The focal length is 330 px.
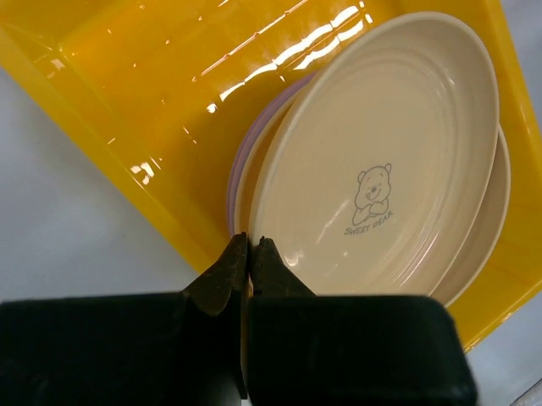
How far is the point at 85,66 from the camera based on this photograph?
20.1cm

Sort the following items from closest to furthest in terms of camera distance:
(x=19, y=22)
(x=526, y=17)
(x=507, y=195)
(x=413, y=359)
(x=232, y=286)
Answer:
1. (x=413, y=359)
2. (x=232, y=286)
3. (x=19, y=22)
4. (x=507, y=195)
5. (x=526, y=17)

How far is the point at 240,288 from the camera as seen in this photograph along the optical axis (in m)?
0.088

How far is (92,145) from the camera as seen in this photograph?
0.163m

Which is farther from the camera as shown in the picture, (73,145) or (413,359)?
(73,145)

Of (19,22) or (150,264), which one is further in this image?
(150,264)

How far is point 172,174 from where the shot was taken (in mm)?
230

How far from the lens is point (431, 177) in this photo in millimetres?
212

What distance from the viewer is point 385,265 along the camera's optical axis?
0.219 meters

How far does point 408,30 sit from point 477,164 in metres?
0.115

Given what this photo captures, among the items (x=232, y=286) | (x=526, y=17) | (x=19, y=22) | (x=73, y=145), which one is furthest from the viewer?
(x=526, y=17)

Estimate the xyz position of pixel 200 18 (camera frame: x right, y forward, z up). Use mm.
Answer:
(-48, 212, 119)

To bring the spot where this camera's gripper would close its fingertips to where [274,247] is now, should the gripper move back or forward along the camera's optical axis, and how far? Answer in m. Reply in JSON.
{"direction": "back", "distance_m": 0.021}

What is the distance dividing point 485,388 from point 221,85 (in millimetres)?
449

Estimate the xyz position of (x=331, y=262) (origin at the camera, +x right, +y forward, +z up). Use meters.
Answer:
(0.033, 0.192, -0.034)

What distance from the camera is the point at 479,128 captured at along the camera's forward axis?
8.21 inches

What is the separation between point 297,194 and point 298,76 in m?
0.115

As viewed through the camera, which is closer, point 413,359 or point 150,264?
point 413,359

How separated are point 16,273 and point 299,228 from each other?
0.643 ft

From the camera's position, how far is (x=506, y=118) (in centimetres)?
23.5

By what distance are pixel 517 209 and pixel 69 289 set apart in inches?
14.31

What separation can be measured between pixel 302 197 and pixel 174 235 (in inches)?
2.99

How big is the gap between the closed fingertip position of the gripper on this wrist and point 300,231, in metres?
0.031

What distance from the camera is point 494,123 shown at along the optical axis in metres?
0.208

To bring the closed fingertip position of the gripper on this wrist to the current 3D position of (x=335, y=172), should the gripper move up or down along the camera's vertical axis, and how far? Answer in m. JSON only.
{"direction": "up", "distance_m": 0.034}

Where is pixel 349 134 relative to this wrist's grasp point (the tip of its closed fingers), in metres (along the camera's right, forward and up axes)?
(0.045, 0.018, 0.053)

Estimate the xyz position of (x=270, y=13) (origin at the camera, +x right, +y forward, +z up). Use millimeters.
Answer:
(-2, 223, 129)
